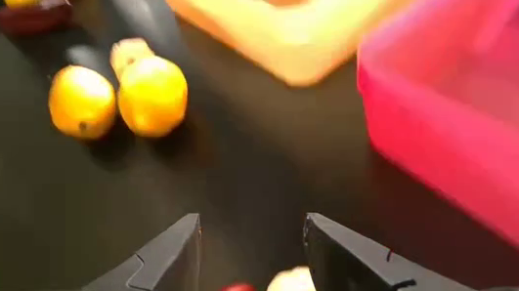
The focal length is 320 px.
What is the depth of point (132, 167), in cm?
24.4
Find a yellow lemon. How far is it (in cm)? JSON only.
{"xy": [153, 83], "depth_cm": 22.6}
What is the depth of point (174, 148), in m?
0.242
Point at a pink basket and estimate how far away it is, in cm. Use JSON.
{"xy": [447, 60], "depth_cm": 20.3}
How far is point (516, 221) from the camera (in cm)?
12.8
